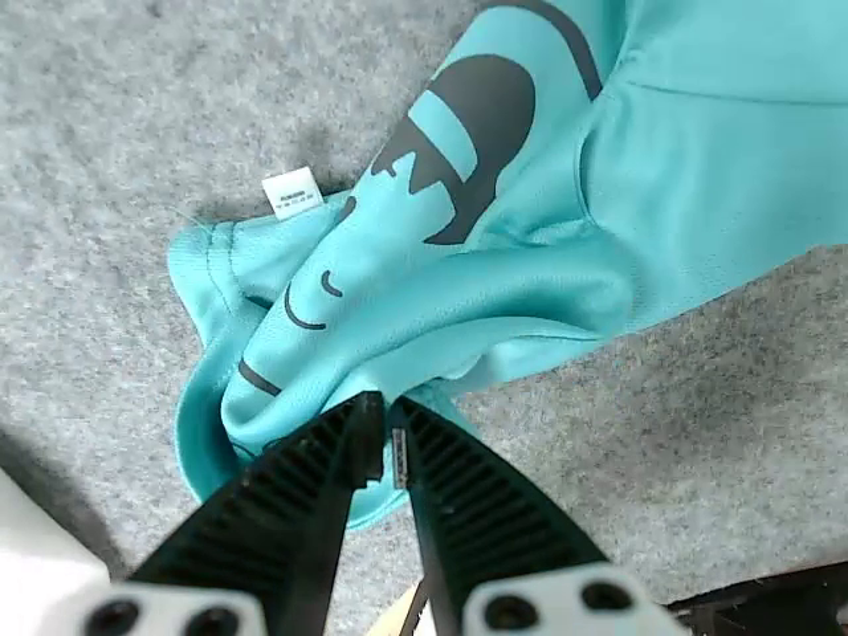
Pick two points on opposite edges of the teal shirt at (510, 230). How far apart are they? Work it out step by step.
True span: about 9.3 cm
Edge pixels: (434, 73), (573, 357)
Apparent span = sqrt((573 - 434)^2 + (357 - 73)^2) = 316 px
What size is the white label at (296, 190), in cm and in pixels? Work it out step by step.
True span: about 1.5 cm
Edge pixels: (270, 201), (314, 183)
Apparent span = sqrt((314 - 270)^2 + (201 - 183)^2) = 48 px
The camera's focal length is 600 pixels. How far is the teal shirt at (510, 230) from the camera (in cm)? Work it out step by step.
Distance = focal length * true span / apparent span = 600 * 9.3 / 316 = 17.7 cm
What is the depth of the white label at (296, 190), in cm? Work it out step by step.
Distance = focal length * true span / apparent span = 600 * 1.5 / 48 = 18.8 cm
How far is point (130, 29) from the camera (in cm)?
16.4
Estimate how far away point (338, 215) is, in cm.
17.9
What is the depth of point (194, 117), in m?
0.175
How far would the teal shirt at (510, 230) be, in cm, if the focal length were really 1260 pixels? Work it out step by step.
Distance = focal length * true span / apparent span = 1260 * 9.3 / 316 = 37.1 cm
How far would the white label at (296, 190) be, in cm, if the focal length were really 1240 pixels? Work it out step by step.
Distance = focal length * true span / apparent span = 1240 * 1.5 / 48 = 38.8 cm
